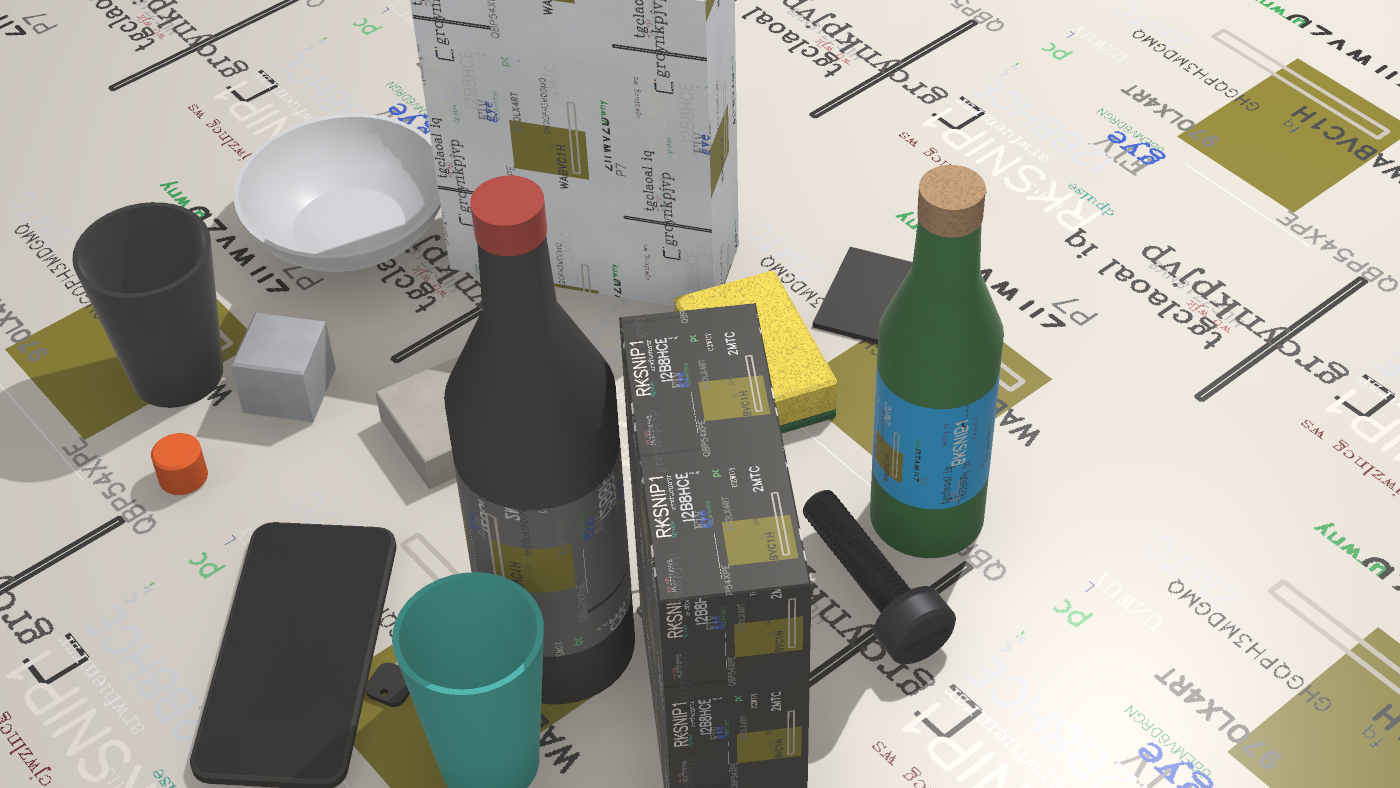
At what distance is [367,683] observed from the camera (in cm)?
111.6

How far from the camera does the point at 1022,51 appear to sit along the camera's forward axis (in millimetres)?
1439

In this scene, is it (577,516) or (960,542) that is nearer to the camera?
(577,516)

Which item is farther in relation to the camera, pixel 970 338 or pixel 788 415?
pixel 788 415

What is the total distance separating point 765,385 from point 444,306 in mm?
381

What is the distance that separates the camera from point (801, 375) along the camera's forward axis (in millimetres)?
1213

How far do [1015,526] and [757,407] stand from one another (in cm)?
27.2

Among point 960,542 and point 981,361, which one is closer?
point 981,361

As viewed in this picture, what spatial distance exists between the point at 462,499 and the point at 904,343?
220mm

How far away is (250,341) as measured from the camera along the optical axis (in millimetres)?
1225

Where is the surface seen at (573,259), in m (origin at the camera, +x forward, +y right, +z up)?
(1.284, -0.072, 0.077)

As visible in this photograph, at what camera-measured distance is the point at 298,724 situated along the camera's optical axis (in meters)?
1.095

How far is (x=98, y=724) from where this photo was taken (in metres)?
1.108

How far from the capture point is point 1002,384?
1245mm

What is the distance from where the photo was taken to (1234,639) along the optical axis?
1.125 meters

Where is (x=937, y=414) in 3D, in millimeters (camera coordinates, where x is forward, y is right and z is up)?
(1082, 114, -10)

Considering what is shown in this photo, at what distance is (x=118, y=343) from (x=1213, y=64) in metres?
0.697
